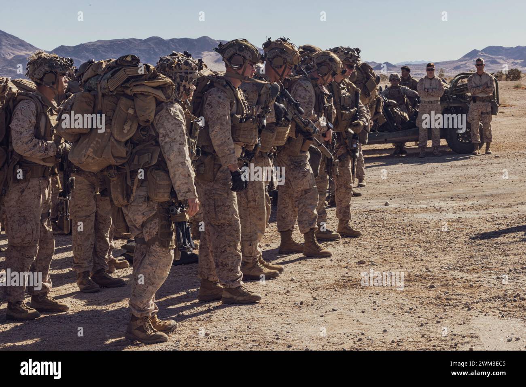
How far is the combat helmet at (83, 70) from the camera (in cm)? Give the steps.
Endpoints: (93, 59), (76, 79)
Real size ~ 29.1 cm
Size in pixels = sqrt((93 - 76)**2 + (79 - 59)**2) = 26 px
Focal length ~ 660 px
Distance = focal length * real size / size in pixels = 660 * 29.1 / 26 = 738.7 cm
